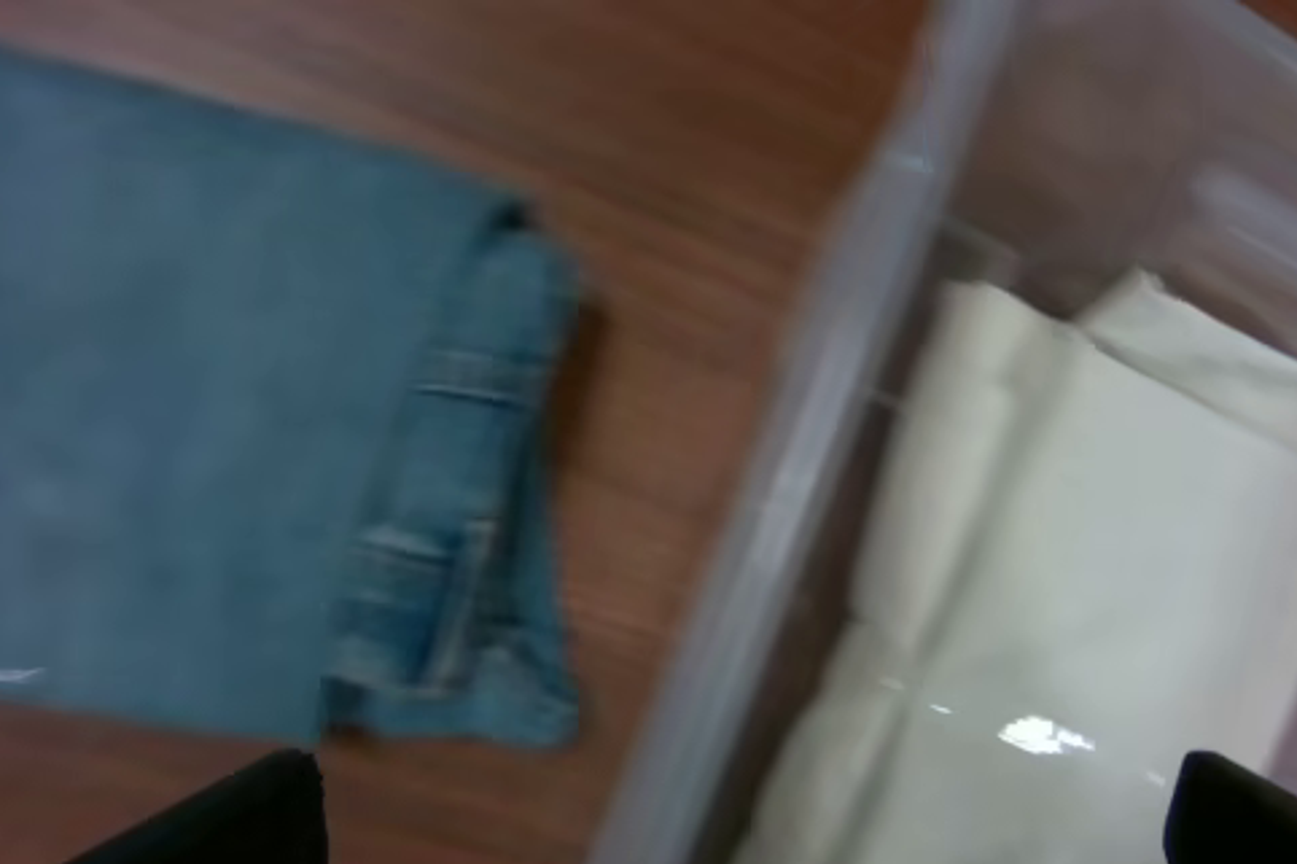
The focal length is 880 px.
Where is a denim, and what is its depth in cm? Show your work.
Position in the image: (232, 310)
Endpoints: (234, 111), (234, 733)
Size in pixels = 733 - 111 = 622 px
Actual size ≈ 17.5 cm
Distance = focal length × actual size / size in pixels = 880 × 17.5 / 622 = 24.8 cm
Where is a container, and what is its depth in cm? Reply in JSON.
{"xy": [1123, 133], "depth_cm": 24.3}
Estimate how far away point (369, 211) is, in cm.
24.3
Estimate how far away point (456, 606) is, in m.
0.252
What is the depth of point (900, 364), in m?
0.325
